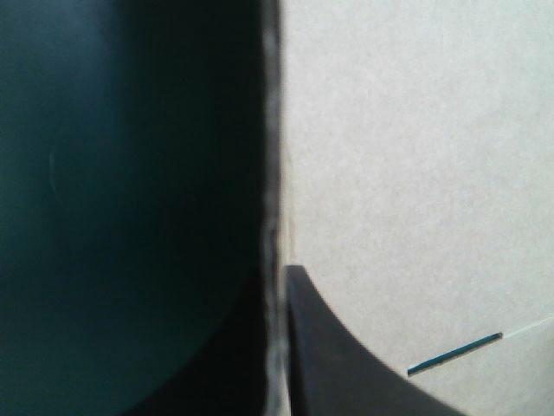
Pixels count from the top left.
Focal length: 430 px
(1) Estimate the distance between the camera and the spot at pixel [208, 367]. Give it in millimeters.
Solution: 72mm
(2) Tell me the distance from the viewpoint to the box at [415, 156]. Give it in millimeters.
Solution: 173mm
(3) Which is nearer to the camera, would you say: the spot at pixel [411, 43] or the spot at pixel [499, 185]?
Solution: the spot at pixel [411, 43]
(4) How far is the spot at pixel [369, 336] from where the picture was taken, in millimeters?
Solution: 183mm
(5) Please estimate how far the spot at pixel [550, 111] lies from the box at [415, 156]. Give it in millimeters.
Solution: 80mm
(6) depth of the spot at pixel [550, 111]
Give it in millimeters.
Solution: 201mm
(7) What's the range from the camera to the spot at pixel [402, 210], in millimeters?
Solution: 176mm
